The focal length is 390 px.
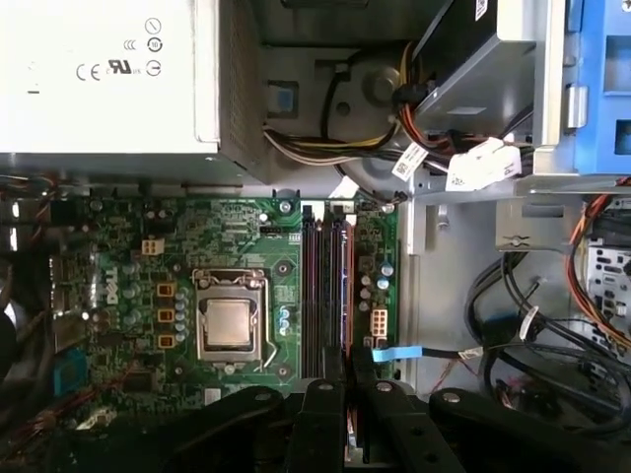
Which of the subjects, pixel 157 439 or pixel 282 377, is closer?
pixel 157 439

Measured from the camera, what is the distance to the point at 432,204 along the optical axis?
0.915 ft

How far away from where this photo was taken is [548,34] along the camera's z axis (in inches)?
4.78

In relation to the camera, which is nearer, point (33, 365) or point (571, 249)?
point (33, 365)

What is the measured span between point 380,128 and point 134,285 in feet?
0.681

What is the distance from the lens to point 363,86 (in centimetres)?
27.8

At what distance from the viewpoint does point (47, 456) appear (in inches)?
9.27

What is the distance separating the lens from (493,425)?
0.305 ft

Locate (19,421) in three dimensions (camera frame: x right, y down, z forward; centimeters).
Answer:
(-15.6, 9.5, 20.3)

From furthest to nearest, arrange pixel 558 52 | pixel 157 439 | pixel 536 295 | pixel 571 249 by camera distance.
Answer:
pixel 536 295
pixel 571 249
pixel 558 52
pixel 157 439

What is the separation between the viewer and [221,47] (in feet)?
0.428

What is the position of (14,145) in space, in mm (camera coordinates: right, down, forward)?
(-101, -32, 128)

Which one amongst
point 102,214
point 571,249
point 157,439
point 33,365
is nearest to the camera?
point 157,439

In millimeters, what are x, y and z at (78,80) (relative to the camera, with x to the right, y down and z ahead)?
(-78, -53, 127)

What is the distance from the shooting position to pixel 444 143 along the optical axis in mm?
258

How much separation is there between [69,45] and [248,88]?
85 mm

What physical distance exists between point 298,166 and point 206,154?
0.153 metres

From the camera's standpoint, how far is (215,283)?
0.272 metres

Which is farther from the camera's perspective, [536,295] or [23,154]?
[536,295]

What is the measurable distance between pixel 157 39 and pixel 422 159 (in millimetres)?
170

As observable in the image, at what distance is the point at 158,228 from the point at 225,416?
204mm

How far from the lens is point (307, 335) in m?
0.274

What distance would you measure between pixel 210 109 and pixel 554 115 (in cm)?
11.1
